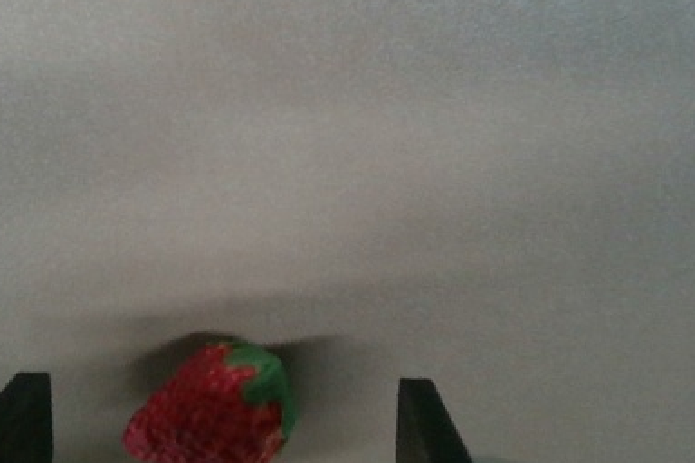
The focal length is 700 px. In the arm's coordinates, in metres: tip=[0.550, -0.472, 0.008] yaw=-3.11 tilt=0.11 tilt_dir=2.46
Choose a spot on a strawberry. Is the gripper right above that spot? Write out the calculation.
Strawberry: at (219, 420)
Spot straight below the gripper: (224, 426)
Gap right in the picture ≈ -0.001 m
Gap up in the picture ≈ 0.008 m
Picture right, in the arm's axes = (cos(yaw), sin(yaw)) = (cos(-3.11), sin(-3.11)) = (-1.000, -0.032)
Picture up, in the arm's axes = (-sin(yaw), cos(yaw)) = (0.032, -1.000)
Move = gap right · picture right + gap up · picture up = -0.001 · (-1.000, -0.032) + 0.008 · (0.032, -1.000) = (0.001, -0.008) m
Target = tip + move = (0.550, -0.472) + (0.001, -0.008) = (0.551, -0.480) m
Length of the move = √(0.001² + (-0.008)²) = 0.008 m
Lined up (within 0.02 m)? 0.008 < 0.02, so yes
